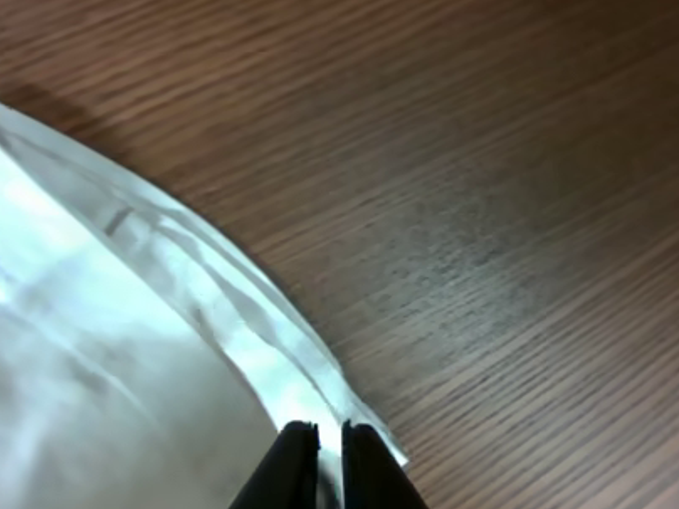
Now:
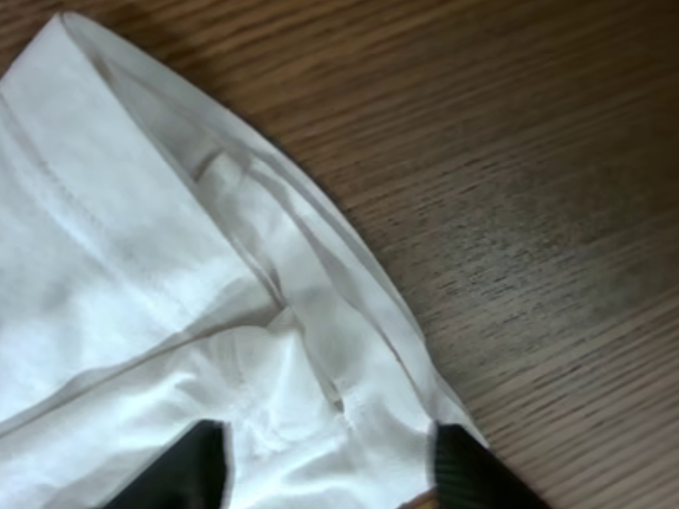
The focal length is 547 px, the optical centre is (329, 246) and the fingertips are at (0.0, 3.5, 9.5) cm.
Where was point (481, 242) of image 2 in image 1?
[383, 273]
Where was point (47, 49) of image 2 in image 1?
out of view
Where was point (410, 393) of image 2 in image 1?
[329, 417]
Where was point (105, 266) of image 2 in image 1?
[27, 320]
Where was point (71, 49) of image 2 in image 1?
out of view
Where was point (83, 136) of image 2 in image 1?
out of view
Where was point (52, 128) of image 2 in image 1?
out of view
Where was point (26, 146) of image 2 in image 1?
out of view
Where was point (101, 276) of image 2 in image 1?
[25, 330]
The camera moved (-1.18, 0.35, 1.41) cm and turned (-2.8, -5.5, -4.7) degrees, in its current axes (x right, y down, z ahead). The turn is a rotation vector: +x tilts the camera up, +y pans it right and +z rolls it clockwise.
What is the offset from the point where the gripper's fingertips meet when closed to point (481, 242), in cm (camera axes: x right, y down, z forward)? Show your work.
Same point in image 1: (383, 273)
Lens distortion: small
Corrected for the turn = (383, 273) rotated by (2.8, 5.5, 4.7) degrees = (435, 253)
Parallax in x = 435 - 481 = -46 px
Pixels from centre = 435 - 329 = 106 px
Depth = (focal length * move right - pixels from centre * move ahead) / parallax = (547 * (-1.18) - 106 * 1.41) / (-46) = (-645.46 - 149.46) / (-46) = -794.92 / (-46) = 17.3 cm
Right of the camera = (x - centre x) * depth / focal length = (481 - 329) * 17.3 / 547 = 4.8 cm
Down from the camera = (y - centre y) * depth / focal length = (242 - 246) * 17.3 / 547 = -0.1 cm
Offset = (right, down, depth) - fingertips = (4.8, -0.1, 17.3) - (0.0, 3.5, 9.5) = (4.8, -3.6, 7.8) cm
Between the fingers? no
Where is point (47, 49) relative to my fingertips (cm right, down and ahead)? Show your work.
Same point in image 1: out of view, so can't triangulate
Depth by eye ~ 11.7 cm
Right of the camera = (x - centre x) * depth / focal length = (47 - 329) * 11.7 / 547 = -6.0 cm
Down from the camera = (y - centre y) * depth / focal length = (49 - 246) * 11.7 / 547 = -4.2 cm
Offset = (right, down, depth) - fingertips = (-6.0, -4.2, 11.7) - (0.0, 3.5, 9.5) = (-6.0, -7.7, 2.2) cm
Between the fingers? no
